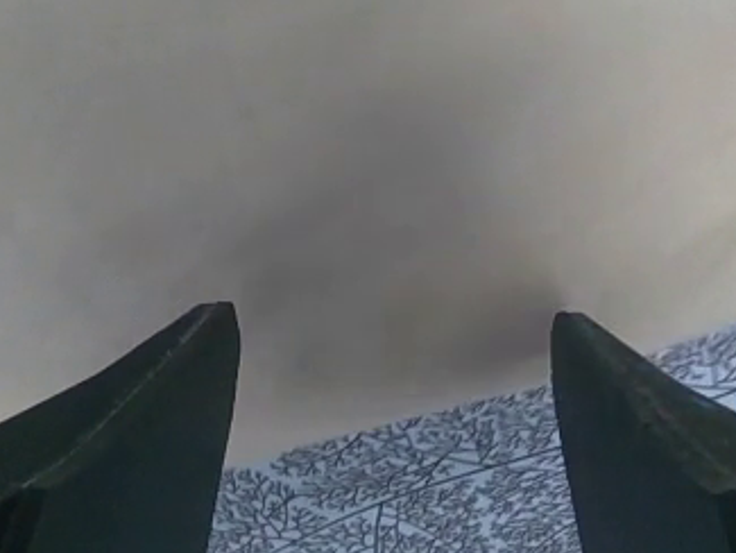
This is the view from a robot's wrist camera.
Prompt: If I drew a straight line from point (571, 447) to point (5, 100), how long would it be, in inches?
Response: I get 4.2 inches.

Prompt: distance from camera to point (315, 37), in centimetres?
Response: Its depth is about 13.7 centimetres.

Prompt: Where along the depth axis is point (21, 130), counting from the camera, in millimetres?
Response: That's 149 millimetres.

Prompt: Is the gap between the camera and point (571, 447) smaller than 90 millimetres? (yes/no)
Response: No

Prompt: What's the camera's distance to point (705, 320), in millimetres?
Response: Approximately 165 millimetres.

